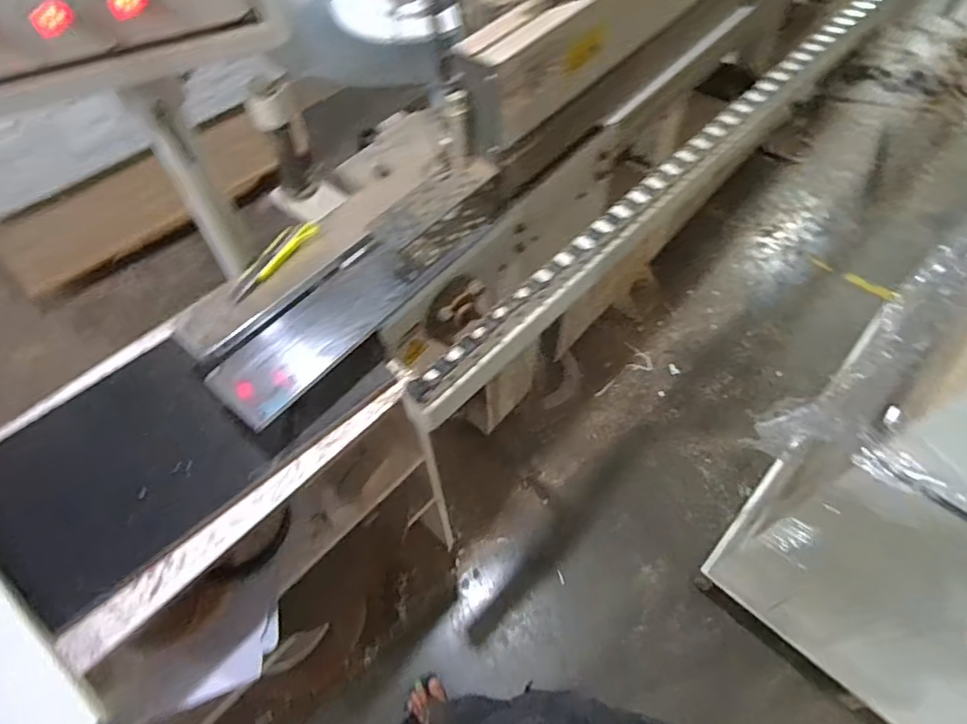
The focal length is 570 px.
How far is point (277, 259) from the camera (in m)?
0.902
